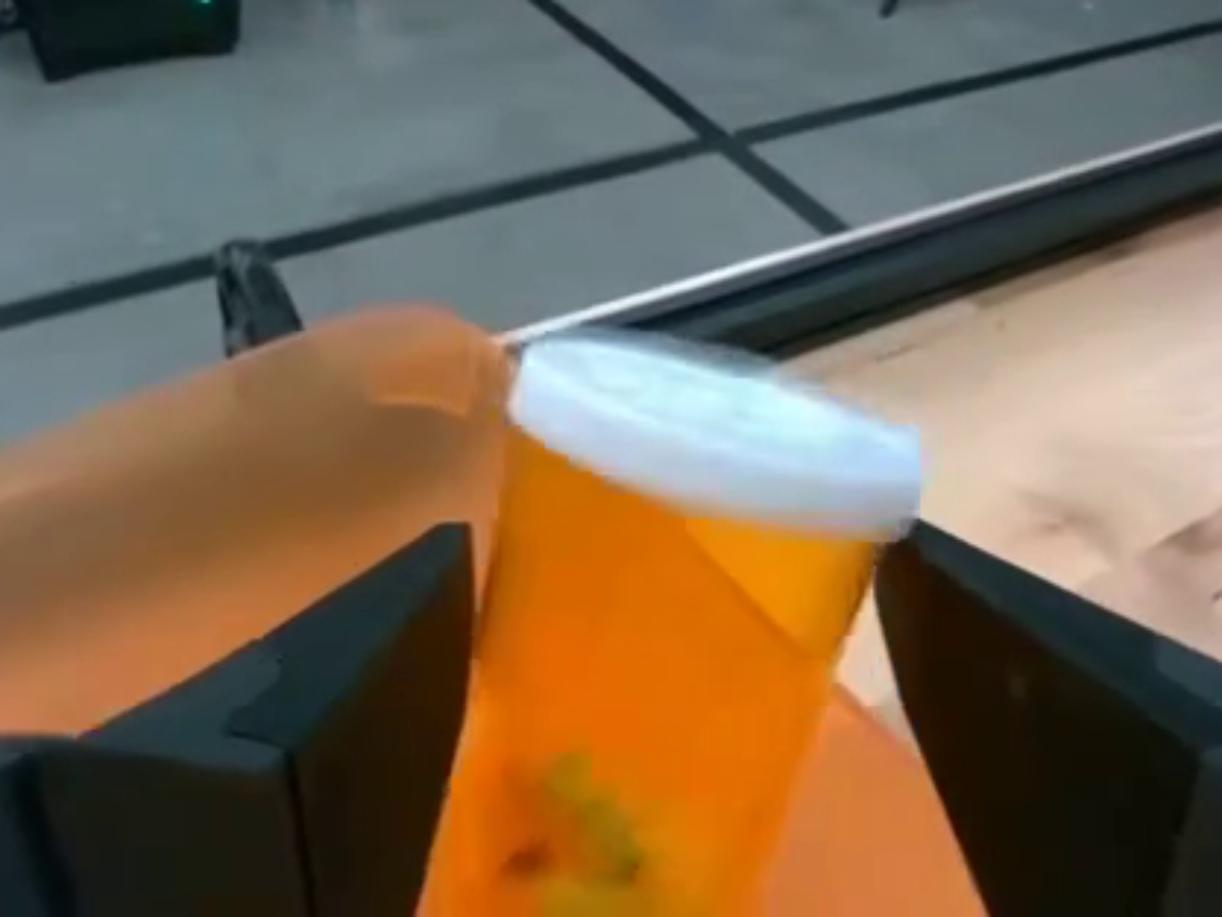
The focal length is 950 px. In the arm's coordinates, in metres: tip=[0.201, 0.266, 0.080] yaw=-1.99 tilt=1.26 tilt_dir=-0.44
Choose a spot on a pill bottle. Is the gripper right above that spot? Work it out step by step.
Pill bottle: at (637, 654)
Where the gripper would land: (685, 564)
Error right in the image: about -0.005 m
Error up in the image: about -0.012 m
Image right, in the arm's axes = (cos(yaw), sin(yaw)) = (cos(-1.99), sin(-1.99)) = (-0.407, -0.913)
Image up, in the arm's axes = (-sin(yaw), cos(yaw)) = (0.913, -0.407)
Move = error right * image right + error up * image up = -0.005 * (-0.407, -0.913) + (-0.012) * (0.913, -0.407) = (-0.009, 0.009) m
Goal = tip + move = (0.201, 0.266) + (-0.009, 0.009) = (0.192, 0.275) m
Distance to move = sqrt((-0.009)^2 + 0.009^2) = 0.013 m
Lined up (within 0.02 m)? 0.013 < 0.02, so yes
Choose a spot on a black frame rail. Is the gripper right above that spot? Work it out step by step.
Black frame rail: at (1062, 197)
Where the gripper would land: (685, 564)
Error right in the image: about 0.151 m
Error up in the image: about 0.223 m
Image right, in the arm's axes = (cos(yaw), sin(yaw)) = (cos(-1.99), sin(-1.99)) = (-0.407, -0.913)
Image up, in the arm's axes = (-sin(yaw), cos(yaw)) = (0.913, -0.407)
Move = error right * image right + error up * image up = 0.151 * (-0.407, -0.913) + 0.223 * (0.913, -0.407) = (0.142, -0.229) m
Goal = tip + move = (0.201, 0.266) + (0.142, -0.229) = (0.343, 0.037) m
Distance to move = sqrt(0.142^2 + (-0.229)^2) = 0.269 m
Lined up (within 0.02 m)? 0.269 >= 0.02, so no
